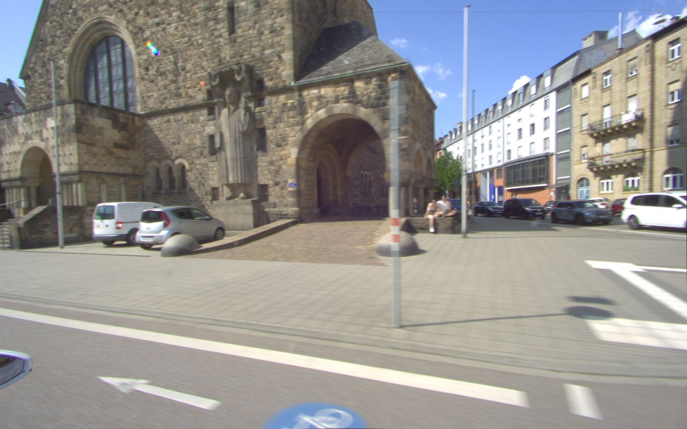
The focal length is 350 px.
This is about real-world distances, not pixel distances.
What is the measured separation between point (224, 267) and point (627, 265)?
9.73 meters

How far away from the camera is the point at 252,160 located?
17.7 meters

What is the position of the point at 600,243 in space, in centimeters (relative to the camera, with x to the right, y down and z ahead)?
(832, 70, 1137)

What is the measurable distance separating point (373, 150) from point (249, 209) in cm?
1839

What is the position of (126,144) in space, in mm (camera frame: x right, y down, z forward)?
(-12213, -4166, 19771)

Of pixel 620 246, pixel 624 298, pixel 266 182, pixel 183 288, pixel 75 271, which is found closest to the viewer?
pixel 624 298

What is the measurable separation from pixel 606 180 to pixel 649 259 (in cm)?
3673

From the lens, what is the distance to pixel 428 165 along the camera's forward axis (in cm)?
1984

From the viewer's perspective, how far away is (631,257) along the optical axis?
8.99 m

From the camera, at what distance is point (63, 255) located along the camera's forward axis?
41.5ft

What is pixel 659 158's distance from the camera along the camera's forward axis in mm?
32228

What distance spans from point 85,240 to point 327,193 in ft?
42.0

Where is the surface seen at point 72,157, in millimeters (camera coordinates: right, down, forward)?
(-13742, -3079, 17758)

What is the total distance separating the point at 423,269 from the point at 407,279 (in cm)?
106

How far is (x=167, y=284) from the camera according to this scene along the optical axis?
757cm

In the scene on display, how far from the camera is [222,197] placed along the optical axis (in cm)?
1859

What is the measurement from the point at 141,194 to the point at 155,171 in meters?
1.56

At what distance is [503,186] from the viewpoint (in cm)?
6239

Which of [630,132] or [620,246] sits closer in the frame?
[620,246]

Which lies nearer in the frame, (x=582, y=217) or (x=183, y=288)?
(x=183, y=288)

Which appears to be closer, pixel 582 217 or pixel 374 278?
pixel 374 278

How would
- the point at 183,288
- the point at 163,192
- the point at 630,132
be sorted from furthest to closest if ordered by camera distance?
1. the point at 630,132
2. the point at 163,192
3. the point at 183,288

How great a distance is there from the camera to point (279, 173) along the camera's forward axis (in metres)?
17.2
